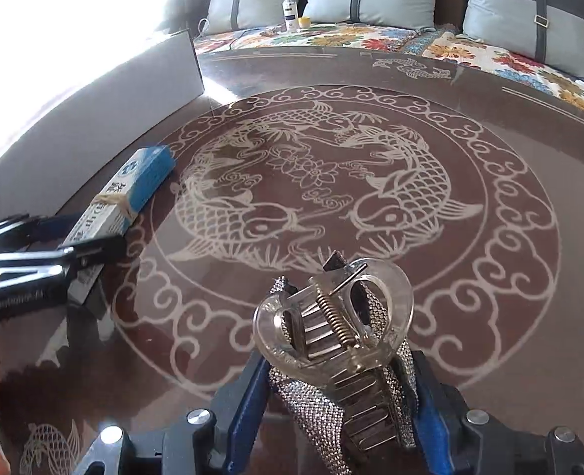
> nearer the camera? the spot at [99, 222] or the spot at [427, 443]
the spot at [427, 443]
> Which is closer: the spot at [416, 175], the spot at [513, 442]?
the spot at [513, 442]
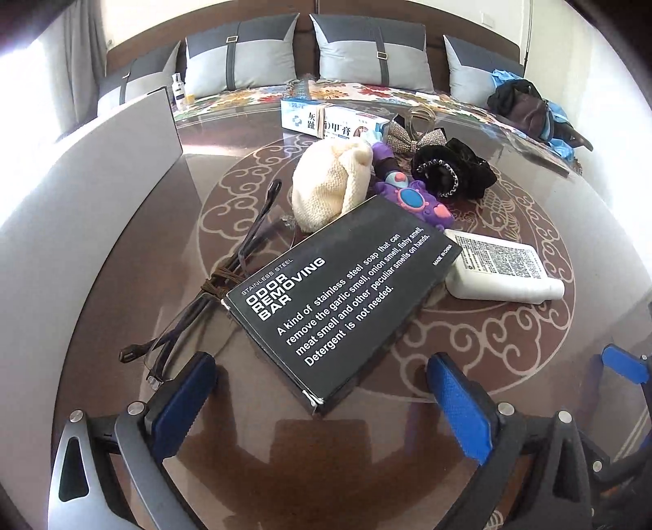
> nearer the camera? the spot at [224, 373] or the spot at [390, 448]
the spot at [390, 448]
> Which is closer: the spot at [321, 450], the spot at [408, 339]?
the spot at [321, 450]
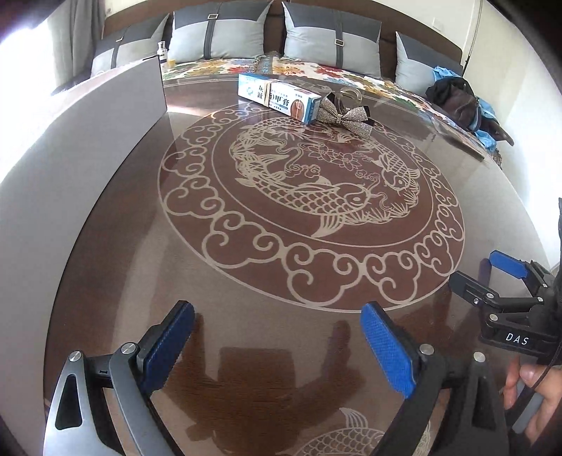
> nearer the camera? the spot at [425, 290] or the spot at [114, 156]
the spot at [425, 290]
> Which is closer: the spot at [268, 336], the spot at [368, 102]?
the spot at [268, 336]
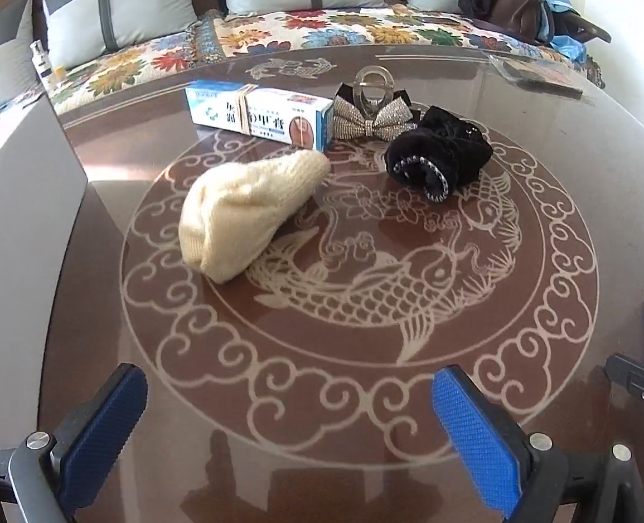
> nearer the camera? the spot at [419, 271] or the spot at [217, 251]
the spot at [217, 251]
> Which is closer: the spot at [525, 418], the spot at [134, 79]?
the spot at [525, 418]
